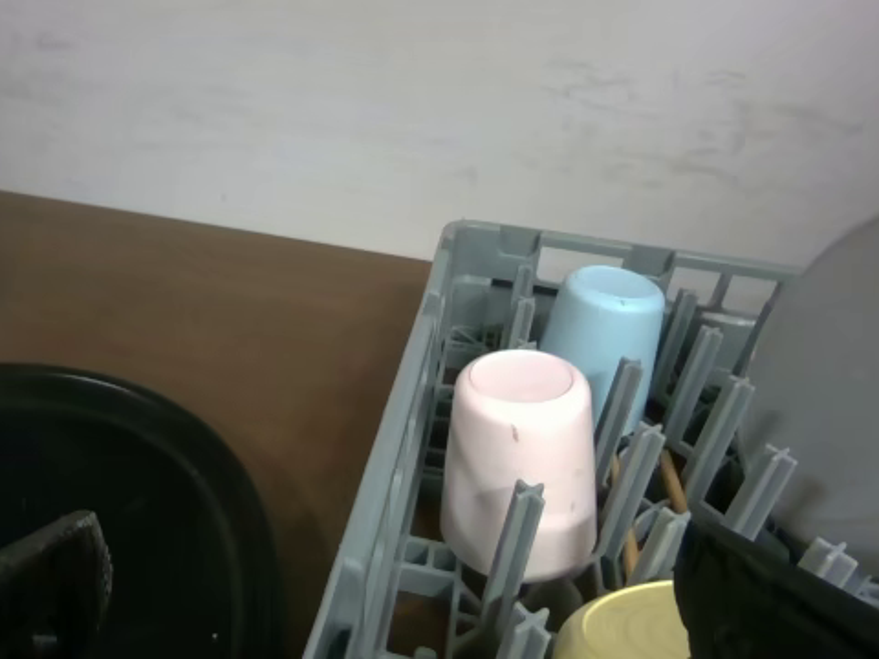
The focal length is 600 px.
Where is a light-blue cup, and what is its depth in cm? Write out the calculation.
Location: (603, 328)
Opposite edges: (546, 327), (655, 359)
Apparent size = √((655 - 546)² + (359 - 327)²) = 114 px
Real size ≈ 6.3 cm
Distance from the camera = focal length × real size / apparent size = 600 × 6.3 / 114 = 33.2 cm
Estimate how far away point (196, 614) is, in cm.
26.1
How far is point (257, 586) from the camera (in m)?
0.269
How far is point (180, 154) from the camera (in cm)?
64.4
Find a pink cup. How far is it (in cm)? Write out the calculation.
Location: (522, 418)
Opposite edges: (445, 465), (592, 465)
Apparent size = 592 - 445 = 147 px
Real size ≈ 6.3 cm
Distance from the camera = focal length × real size / apparent size = 600 × 6.3 / 147 = 25.7 cm
